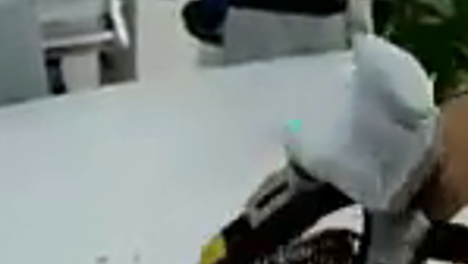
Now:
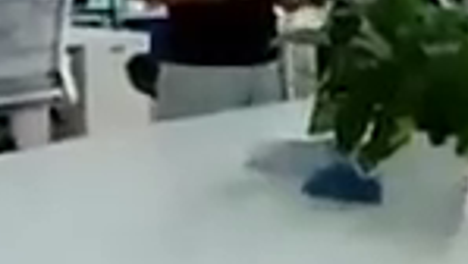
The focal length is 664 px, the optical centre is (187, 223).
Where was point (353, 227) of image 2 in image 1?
hidden
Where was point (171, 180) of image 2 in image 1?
[239, 121]
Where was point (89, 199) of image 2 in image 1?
[163, 136]
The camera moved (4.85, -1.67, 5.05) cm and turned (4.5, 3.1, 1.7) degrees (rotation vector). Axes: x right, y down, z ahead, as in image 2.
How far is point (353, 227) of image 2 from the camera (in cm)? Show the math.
Match in image 1: hidden, so can't triangulate
Estimated depth: about 86.2 cm
